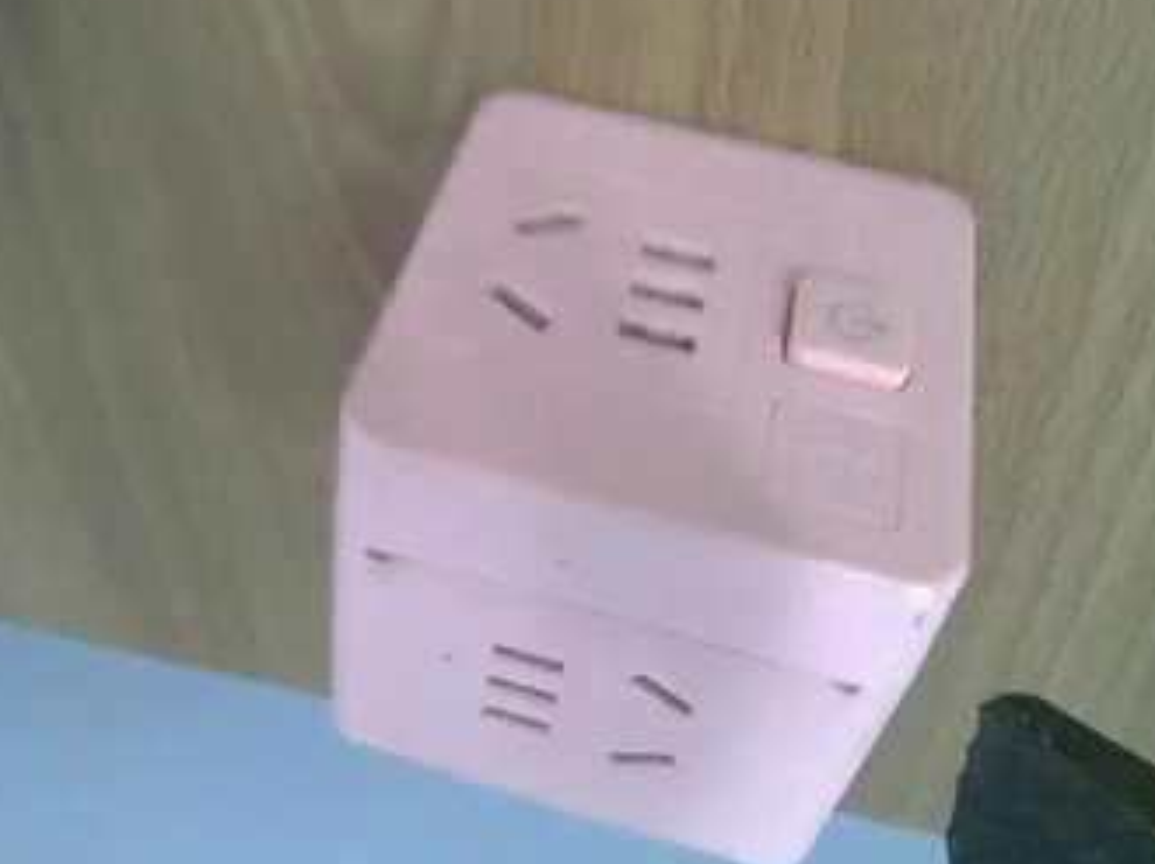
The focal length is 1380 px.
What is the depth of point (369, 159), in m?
0.183
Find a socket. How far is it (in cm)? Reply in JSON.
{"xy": [652, 557], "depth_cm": 12.7}
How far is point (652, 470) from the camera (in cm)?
12.7
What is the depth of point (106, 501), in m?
0.258
